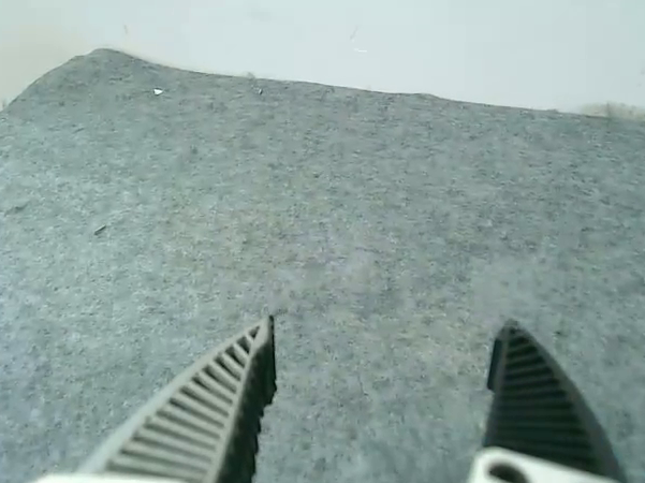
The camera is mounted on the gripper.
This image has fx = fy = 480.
Which lies at the greater depth: the surface at (81, 435) or the surface at (553, 114)? surface at (553, 114)
The surface at (314, 316) vs the surface at (160, 41): is the first one nearer the camera? Yes.
In the actual world, the surface at (314, 316) is how far from the surface at (545, 157)? (Unit: cm) 23.9
Give me the range from the camera to the surface at (519, 271). (Unit: cm) 31.1
the camera and the surface at (545, 157) more than 30 cm apart? Yes.
